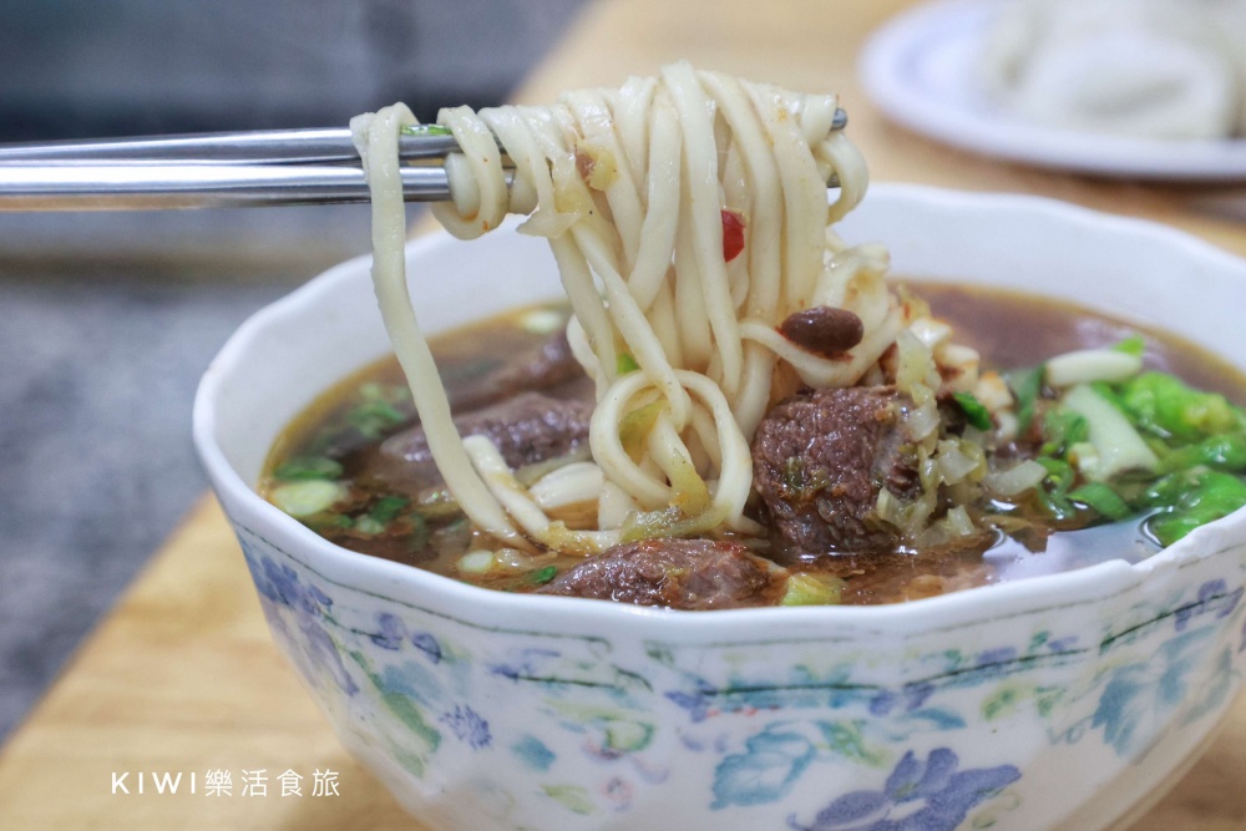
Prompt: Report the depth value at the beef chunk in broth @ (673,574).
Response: About 11.4 in

